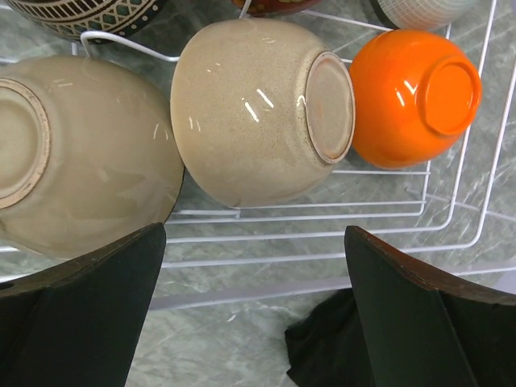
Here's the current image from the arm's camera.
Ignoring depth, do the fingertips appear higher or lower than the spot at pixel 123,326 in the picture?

higher

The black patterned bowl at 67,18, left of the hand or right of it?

left

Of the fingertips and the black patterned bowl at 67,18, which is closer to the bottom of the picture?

the fingertips

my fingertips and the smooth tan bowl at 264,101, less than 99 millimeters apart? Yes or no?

yes

